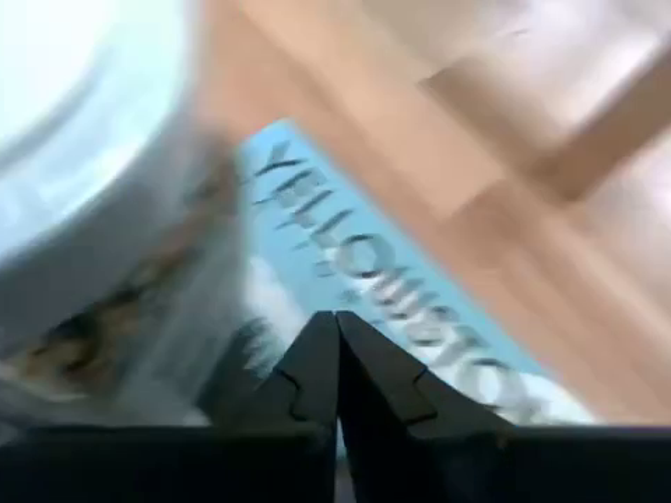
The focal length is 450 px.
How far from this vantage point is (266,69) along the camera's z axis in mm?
183

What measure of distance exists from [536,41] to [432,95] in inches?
2.62

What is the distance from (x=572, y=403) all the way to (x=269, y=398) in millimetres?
115

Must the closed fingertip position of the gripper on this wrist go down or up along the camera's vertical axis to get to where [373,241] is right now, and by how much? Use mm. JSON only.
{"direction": "up", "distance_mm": 22}

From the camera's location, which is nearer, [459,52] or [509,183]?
[509,183]

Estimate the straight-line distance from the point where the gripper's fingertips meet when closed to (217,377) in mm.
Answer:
38

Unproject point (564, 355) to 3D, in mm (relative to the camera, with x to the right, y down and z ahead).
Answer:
(73, 33, 153)

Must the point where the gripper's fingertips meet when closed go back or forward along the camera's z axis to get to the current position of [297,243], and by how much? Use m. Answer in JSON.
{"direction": "forward", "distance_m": 0.036}

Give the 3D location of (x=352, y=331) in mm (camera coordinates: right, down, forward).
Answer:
(3, 15, 88)

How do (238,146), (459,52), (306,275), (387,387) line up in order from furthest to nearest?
1. (459,52)
2. (238,146)
3. (306,275)
4. (387,387)

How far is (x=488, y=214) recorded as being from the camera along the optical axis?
6.77 inches

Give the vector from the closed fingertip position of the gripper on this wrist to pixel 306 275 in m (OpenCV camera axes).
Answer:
(-0.009, -0.011, 0.032)

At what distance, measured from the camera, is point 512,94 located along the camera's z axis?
20.1 cm

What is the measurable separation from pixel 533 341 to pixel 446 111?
9.6 centimetres

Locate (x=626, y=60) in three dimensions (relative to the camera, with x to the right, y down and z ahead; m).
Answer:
(0.134, -0.088, 0.223)

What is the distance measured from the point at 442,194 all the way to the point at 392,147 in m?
0.026

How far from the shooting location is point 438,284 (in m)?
0.150

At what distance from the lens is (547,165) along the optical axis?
0.184 metres

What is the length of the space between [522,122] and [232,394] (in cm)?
15.7

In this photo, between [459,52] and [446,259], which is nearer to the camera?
[446,259]

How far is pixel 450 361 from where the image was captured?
5.49 inches

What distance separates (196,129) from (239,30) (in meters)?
0.056

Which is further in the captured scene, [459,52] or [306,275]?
[459,52]

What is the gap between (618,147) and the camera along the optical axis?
0.157m

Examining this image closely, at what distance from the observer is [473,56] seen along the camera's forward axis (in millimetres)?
207

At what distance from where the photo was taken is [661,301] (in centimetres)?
16.9

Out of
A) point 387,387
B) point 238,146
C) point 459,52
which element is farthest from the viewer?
point 459,52
